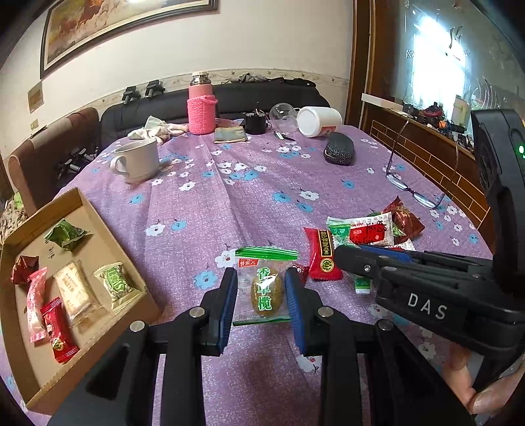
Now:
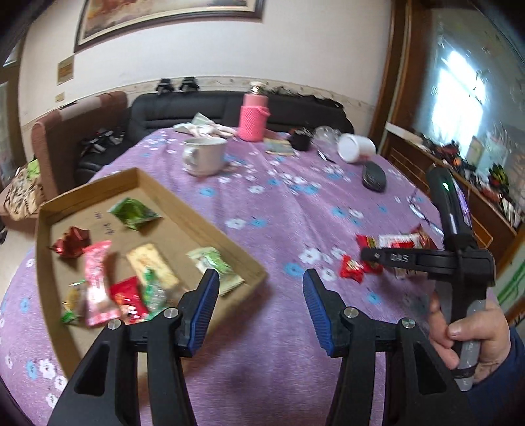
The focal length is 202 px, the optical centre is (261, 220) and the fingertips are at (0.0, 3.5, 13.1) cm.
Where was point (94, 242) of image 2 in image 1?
[39, 268]
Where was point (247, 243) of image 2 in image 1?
[160, 251]
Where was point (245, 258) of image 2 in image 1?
[133, 272]
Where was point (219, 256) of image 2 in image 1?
[118, 272]
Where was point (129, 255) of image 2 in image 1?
[57, 276]
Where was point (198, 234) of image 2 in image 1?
[112, 249]
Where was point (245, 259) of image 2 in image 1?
[133, 275]
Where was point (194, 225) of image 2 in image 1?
[107, 239]
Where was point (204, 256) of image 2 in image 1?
[105, 274]
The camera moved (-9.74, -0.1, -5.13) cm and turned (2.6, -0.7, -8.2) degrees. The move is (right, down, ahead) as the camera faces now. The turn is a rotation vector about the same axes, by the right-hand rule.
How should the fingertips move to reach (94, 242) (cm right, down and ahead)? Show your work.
In image 1: (39, 268)
Lens distortion: too large to triangulate
Depth ≈ 19.7 cm
Right of the camera ≈ -22.1 cm
Down from the camera ≈ 3.0 cm
Offset = (right, down, depth) - fingertips = (-22.1, 3.0, 19.7) - (0.0, 3.5, 13.1) = (-22.1, -0.5, 6.6) cm
Between the fingers? no
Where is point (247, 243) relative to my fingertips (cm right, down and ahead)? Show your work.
In image 1: (160, 251)
Lens distortion: too large to triangulate
Depth ≈ 25.6 cm
Right of the camera = (x - centre x) · depth / focal length = (247 - 261) · 25.6 / 202 = -1.8 cm
Down from the camera = (y - centre y) · depth / focal length = (243 - 220) · 25.6 / 202 = 2.9 cm
Offset = (right, down, depth) - fingertips = (-1.8, 2.9, 25.6) - (0.0, 3.5, 13.1) = (-1.8, -0.6, 12.5) cm
Between the fingers? no
